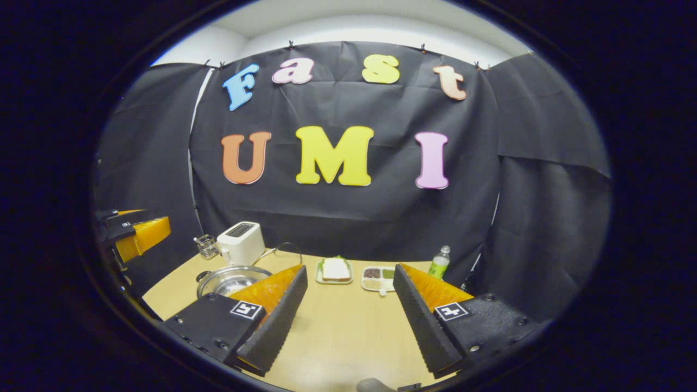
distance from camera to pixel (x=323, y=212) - 33.3 inches
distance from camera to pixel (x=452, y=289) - 3.2 inches
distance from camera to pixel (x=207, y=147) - 24.6 inches
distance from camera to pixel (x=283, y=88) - 27.0 inches
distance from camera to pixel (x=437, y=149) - 29.5 inches
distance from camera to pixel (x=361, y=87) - 27.6 inches
